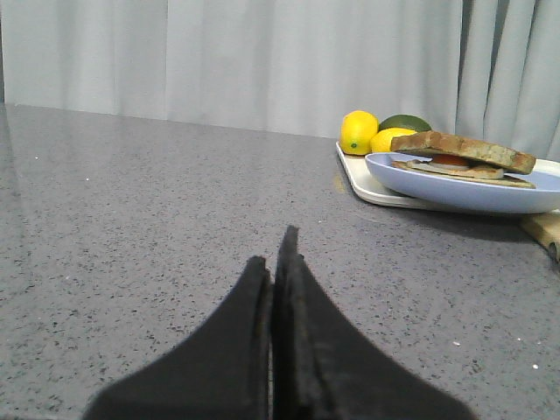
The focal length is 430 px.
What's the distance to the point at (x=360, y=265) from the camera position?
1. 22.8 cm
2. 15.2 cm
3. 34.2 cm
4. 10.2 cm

3. 34.2 cm

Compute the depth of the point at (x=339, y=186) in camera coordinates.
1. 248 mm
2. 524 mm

2. 524 mm

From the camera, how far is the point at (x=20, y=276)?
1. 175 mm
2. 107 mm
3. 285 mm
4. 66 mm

3. 285 mm

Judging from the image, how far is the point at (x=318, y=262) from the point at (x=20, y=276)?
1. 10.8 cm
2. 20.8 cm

2. 20.8 cm

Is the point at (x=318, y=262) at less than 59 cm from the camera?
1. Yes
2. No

1. Yes

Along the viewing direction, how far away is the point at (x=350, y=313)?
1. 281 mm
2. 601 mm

1. 281 mm

